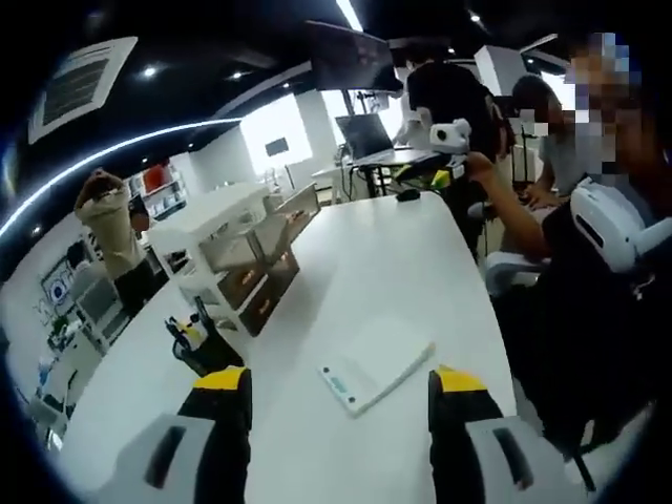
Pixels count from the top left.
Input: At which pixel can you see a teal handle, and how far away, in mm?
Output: I don't see a teal handle.
Input: Depth estimate for the white table at pixel (389, 263), please. (Unit: mm) Answer in a sentence.
Output: In camera coordinates, the white table at pixel (389, 263) has a depth of 460 mm.
Input: quick check: the surface at (289, 386) or the surface at (364, 332) closer to cam? Answer in a sentence.
Output: Out of the surface at (289, 386) and the surface at (364, 332), closest to the camera is the surface at (289, 386).
Input: Is a small display visible?
Output: yes
Input: The surface at (500, 383) is how far from the camera? (Unit: mm) Answer in a sentence.
Output: The z-distance from the camera to the surface at (500, 383) is 184 mm.
